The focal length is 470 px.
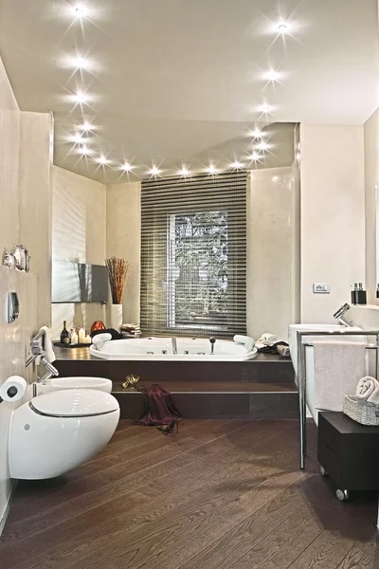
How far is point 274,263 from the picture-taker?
19.7ft

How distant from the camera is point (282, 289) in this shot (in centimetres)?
595

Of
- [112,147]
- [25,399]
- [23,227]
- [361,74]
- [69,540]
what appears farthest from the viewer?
[112,147]

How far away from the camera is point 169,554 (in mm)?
1923

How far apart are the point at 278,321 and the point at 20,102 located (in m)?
3.82

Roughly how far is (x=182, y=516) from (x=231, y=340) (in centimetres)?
368

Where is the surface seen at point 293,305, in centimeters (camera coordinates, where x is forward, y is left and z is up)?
(588, -130, -27)

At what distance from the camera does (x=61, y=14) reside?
2715 mm

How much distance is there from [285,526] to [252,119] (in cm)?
336

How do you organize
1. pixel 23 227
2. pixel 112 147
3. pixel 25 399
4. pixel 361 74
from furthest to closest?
1. pixel 112 147
2. pixel 23 227
3. pixel 361 74
4. pixel 25 399

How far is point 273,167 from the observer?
6.04m

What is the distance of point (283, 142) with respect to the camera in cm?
515

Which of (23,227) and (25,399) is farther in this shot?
(23,227)

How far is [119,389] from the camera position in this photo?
4.04m

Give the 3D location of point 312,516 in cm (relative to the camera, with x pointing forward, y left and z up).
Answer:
(225, -59, -111)

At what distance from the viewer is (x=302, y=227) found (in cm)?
440

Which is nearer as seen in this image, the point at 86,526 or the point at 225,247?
the point at 86,526

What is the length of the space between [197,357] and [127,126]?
238 cm

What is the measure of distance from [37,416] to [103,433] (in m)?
0.36

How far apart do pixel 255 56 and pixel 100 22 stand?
3.42ft

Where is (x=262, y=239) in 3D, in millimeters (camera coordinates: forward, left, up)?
(6062, -948, 581)

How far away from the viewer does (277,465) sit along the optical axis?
291cm

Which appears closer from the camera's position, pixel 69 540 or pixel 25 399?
pixel 69 540
